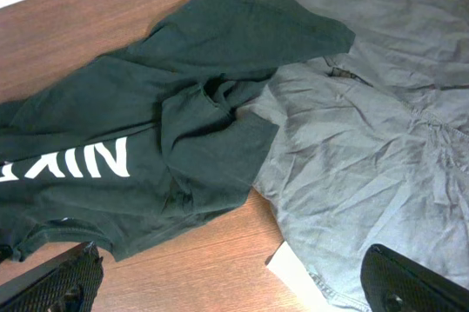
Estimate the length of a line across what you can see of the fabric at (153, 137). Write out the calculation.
Actual size ≈ 31.0 cm
Opposite edges: (111, 52), (197, 225)
Size in the image = √((197 - 111)² + (225 - 52)²) = 193 px
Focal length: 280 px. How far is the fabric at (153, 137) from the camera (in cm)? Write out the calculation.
Distance = focal length × actual size / size in the image = 280 × 31.0 / 193 = 45.0 cm
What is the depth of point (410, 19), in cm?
38.3
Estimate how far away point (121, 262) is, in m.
0.435
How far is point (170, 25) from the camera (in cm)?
43.8
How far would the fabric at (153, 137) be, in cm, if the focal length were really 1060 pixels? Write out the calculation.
Distance = focal length × actual size / size in the image = 1060 × 31.0 / 193 = 170.3 cm
